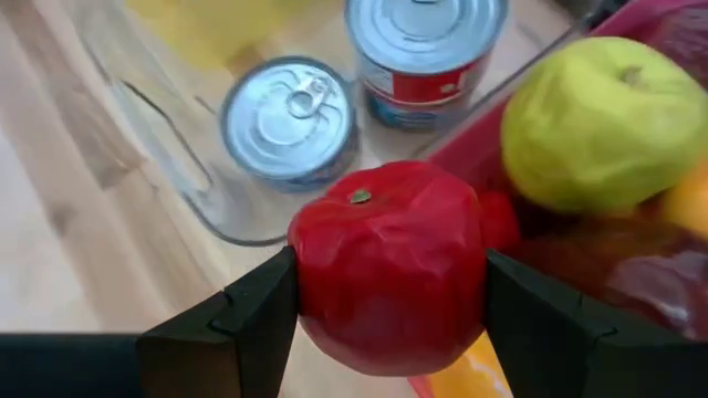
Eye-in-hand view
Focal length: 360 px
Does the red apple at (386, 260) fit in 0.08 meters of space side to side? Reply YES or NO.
YES
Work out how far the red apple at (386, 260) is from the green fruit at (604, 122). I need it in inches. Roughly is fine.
4 inches
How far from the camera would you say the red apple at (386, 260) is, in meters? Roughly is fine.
0.09 meters
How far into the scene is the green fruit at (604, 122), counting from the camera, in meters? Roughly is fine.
0.13 meters
